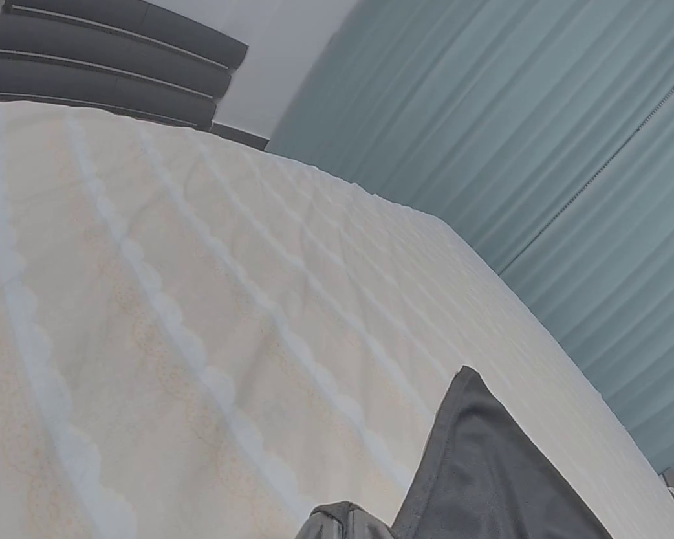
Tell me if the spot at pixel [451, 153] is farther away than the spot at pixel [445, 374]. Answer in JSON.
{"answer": true}
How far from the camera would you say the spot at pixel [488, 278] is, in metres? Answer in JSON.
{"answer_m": 1.01}
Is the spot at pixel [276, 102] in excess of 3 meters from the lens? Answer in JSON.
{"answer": false}
